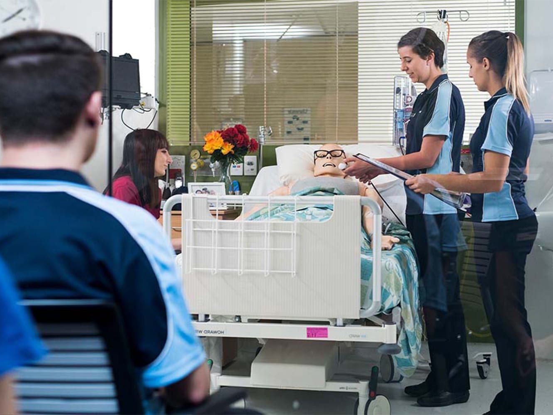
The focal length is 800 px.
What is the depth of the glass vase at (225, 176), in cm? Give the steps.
Edge pixels: (226, 161), (226, 192)
True size ~ 11.7 cm
Apparent size = 192 - 161 = 31 px
Depth = focal length * true size / apparent size = 800 * 11.7 / 31 = 301.9 cm
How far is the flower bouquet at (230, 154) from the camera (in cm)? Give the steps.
Edge pixels: (253, 138), (219, 181)
True size ~ 20.4 cm
Apparent size = sqrt((253 - 219)**2 + (181 - 138)**2) = 55 px
Depth = focal length * true size / apparent size = 800 * 20.4 / 55 = 296.7 cm
